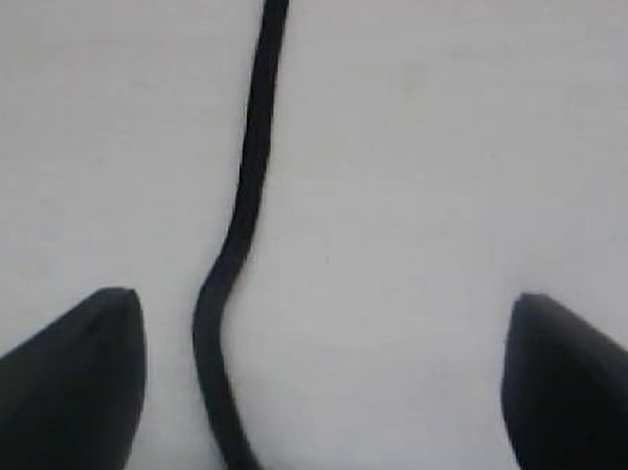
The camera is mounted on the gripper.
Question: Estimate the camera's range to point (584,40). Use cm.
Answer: Somewhere near 20.9 cm.

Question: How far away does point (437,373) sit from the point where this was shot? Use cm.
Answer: Maybe 17.6 cm.

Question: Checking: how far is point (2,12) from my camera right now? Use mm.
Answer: Somewhere near 221 mm.

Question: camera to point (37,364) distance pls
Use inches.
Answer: That's 3.5 in.

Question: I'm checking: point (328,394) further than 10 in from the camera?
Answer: No

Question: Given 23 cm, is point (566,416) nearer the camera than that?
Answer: Yes

